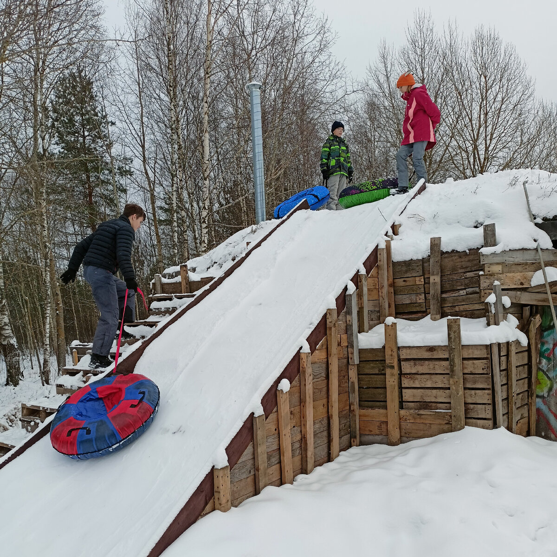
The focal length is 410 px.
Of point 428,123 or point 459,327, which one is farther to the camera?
point 428,123

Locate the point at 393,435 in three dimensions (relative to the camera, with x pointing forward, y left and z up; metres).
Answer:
(4.05, -1.15, -1.56)

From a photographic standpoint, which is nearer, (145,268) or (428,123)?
(428,123)

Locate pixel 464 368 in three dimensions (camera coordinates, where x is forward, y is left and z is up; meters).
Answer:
(3.94, -1.80, -0.87)

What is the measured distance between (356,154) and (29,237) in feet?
48.6

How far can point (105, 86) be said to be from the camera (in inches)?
663

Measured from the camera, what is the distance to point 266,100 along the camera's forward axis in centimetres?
1457

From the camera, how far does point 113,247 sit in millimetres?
4641

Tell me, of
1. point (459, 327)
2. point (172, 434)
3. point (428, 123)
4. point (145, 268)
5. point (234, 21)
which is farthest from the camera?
point (145, 268)

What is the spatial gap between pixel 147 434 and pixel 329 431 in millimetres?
1681

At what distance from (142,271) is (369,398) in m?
20.0

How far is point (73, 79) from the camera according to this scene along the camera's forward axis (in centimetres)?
1476

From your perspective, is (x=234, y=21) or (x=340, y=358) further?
(x=234, y=21)

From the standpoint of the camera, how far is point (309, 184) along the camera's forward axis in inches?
710

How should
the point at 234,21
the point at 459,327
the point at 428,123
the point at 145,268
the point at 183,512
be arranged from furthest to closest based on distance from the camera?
the point at 145,268
the point at 234,21
the point at 428,123
the point at 459,327
the point at 183,512

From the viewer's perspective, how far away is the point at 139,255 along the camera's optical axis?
21203mm

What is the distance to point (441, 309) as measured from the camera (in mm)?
4574

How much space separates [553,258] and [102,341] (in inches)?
194

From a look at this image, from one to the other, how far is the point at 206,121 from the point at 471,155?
10.0m

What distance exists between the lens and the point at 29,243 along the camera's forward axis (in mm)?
9664

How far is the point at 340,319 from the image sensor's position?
165 inches

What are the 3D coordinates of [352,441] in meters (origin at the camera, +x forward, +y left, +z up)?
(4.16, -0.76, -1.66)

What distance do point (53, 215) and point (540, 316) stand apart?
39.3 feet
